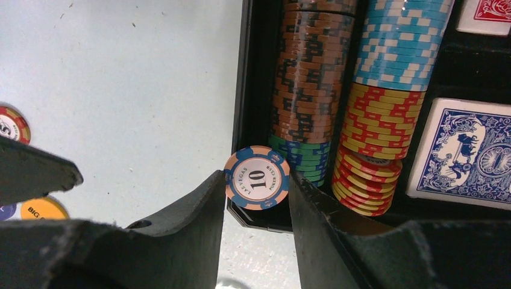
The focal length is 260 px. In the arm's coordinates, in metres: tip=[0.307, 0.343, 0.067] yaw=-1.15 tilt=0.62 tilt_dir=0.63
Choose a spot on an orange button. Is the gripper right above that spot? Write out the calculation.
Orange button: at (43, 208)
Going straight down, the gripper lands at: (256, 175)
Gap right in the image ≈ -0.212 m
Gap up in the image ≈ -0.065 m
Image right, in the arm's axes = (cos(yaw), sin(yaw)) = (cos(-1.15), sin(-1.15)) = (0.408, -0.913)
Image up, in the arm's axes = (-sin(yaw), cos(yaw)) = (0.913, 0.408)
Move = gap right × image right + gap up × image up = -0.212 × (0.408, -0.913) + (-0.065) × (0.913, 0.408) = (-0.146, 0.167) m
Target = tip + move = (0.307, 0.343) + (-0.146, 0.167) = (0.161, 0.510) m
Distance to move = √((-0.146)² + 0.167²) = 0.222 m
Lined up (within 0.02 m)? 0.222 ≥ 0.02, so no
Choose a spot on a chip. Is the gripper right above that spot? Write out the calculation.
Chip: at (256, 168)
Going straight down, the gripper lands at: (256, 175)
Gap right in the image ≈ 0.000 m
Gap up in the image ≈ 0.004 m
Image right, in the arm's axes = (cos(yaw), sin(yaw)) = (cos(-1.15), sin(-1.15)) = (0.408, -0.913)
Image up, in the arm's axes = (-sin(yaw), cos(yaw)) = (0.913, 0.408)
Move = gap right × image right + gap up × image up = 0.000 × (0.408, -0.913) + 0.004 × (0.913, 0.408) = (0.004, 0.002) m
Target = tip + move = (0.307, 0.343) + (0.004, 0.002) = (0.311, 0.345) m
Distance to move = √(0.004² + 0.002²) = 0.004 m
Lined up (within 0.02 m)? 0.004 < 0.02, so yes
